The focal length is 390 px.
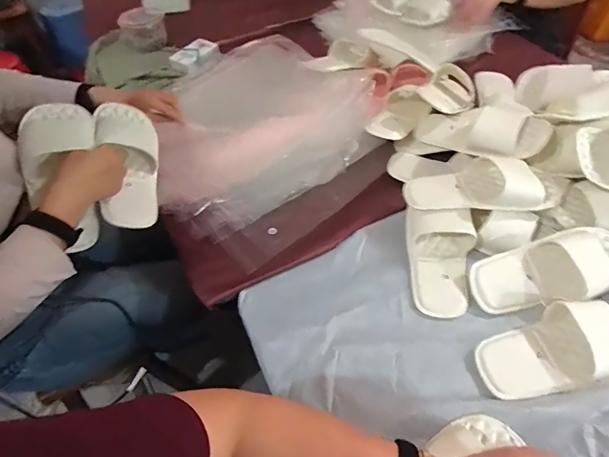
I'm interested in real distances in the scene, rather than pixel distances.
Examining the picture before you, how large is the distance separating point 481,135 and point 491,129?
19mm

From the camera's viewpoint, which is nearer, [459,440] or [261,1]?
[459,440]

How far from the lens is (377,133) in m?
0.761

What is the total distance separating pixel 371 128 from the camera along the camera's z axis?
30.03 inches

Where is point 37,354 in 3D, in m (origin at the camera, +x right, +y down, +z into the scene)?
(-0.421, 0.199, 0.638)

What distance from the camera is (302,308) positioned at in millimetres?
585

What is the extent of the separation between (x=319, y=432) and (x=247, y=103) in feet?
2.746

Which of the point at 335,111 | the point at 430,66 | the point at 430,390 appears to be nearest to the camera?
the point at 430,390

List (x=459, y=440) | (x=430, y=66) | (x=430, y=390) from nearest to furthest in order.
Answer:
(x=459, y=440) < (x=430, y=390) < (x=430, y=66)

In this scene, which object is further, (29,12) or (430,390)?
(29,12)

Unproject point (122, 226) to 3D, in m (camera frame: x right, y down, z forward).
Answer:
(-0.276, -0.003, 0.608)

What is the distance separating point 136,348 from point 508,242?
0.685m

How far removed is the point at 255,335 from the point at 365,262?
0.202 meters

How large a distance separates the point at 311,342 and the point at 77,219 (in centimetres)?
37.6

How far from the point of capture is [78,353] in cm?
67.5

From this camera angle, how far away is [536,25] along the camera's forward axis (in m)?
1.200

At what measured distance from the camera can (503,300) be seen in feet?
1.800

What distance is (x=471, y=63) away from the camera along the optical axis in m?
0.954

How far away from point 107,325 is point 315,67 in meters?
0.663

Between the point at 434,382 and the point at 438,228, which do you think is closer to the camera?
the point at 434,382

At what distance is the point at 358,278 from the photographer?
2.015 ft

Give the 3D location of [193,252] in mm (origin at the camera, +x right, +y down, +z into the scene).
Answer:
(-186, 41, 669)

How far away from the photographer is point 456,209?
60.7 cm
